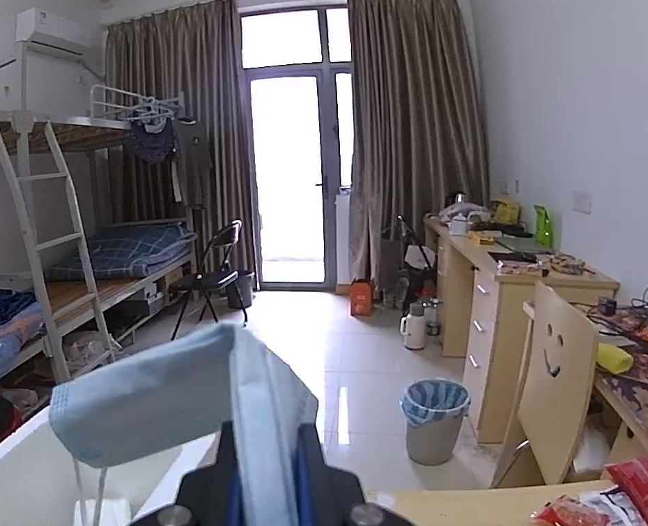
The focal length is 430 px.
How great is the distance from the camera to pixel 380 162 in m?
3.342

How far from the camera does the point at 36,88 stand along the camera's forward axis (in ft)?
8.428

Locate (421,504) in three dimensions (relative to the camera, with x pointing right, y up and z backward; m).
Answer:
(0.114, -0.257, -0.401)

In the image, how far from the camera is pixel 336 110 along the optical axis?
11.492 ft

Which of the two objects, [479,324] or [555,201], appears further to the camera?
[555,201]

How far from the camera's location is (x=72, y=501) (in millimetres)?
291

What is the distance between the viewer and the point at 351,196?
3509 millimetres

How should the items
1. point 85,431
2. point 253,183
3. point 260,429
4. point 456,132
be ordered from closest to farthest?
point 260,429
point 85,431
point 456,132
point 253,183

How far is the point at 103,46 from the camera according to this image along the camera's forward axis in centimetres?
333.3

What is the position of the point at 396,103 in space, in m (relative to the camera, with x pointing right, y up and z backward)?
(0.603, 1.293, -3.237)

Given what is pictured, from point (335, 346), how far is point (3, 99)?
9.527 feet

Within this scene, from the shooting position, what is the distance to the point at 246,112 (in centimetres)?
346.5

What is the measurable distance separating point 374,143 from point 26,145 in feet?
8.297

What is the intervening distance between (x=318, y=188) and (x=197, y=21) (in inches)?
74.49

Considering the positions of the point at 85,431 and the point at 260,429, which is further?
the point at 85,431

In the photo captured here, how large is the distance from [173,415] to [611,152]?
1.881 metres

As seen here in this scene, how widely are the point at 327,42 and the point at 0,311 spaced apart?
3.228m

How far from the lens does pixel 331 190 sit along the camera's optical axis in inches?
143.15

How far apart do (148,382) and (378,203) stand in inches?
131.23

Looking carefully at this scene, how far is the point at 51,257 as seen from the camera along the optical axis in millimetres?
2839

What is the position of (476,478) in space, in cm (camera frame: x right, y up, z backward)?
(60.8, -78.7, -139.4)

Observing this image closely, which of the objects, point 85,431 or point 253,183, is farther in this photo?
point 253,183

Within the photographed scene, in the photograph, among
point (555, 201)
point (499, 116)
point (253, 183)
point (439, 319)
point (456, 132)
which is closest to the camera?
point (555, 201)
